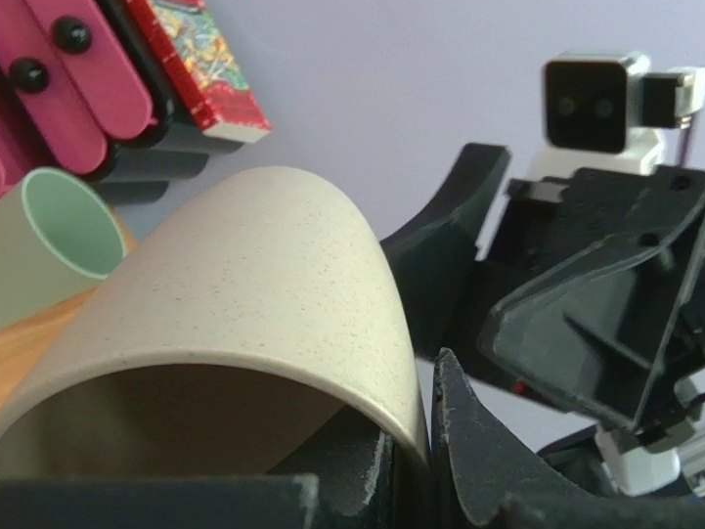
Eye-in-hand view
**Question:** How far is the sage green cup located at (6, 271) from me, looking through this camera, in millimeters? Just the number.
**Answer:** 440

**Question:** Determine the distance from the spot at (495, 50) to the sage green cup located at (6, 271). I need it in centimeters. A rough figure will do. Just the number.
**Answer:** 52

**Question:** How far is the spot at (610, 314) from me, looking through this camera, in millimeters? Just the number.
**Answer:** 207

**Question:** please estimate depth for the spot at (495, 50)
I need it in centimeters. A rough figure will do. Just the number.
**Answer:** 69

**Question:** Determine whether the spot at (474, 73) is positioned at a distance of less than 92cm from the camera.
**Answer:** yes

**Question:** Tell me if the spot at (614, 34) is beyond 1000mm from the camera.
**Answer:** no

